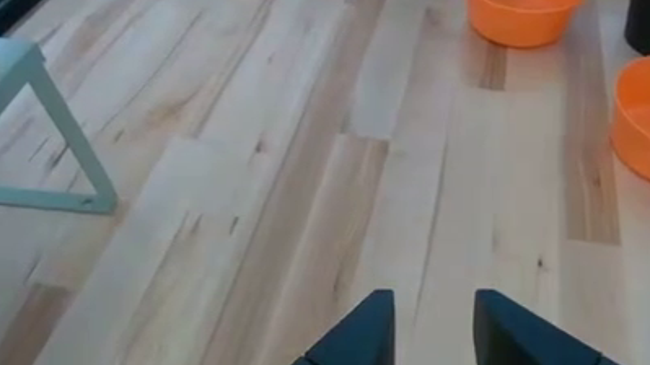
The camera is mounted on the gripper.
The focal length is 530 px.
(1) Depth to the spot at x=500, y=219, please. I need it in cm. Return JSON.
Solution: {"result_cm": 37.0}
(2) Seen from the camera, which is farther off, the spot at x=398, y=339 or the spot at x=575, y=149? Return JSON.
Solution: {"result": "spot at x=575, y=149"}
(3) How far is the spot at x=52, y=116 from where the picture was taken, in cm? Return JSON.
Solution: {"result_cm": 33.6}
(4) Give the depth of the spot at x=33, y=360 relative to the camera. I need it in cm. Return JSON.
Solution: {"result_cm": 33.2}
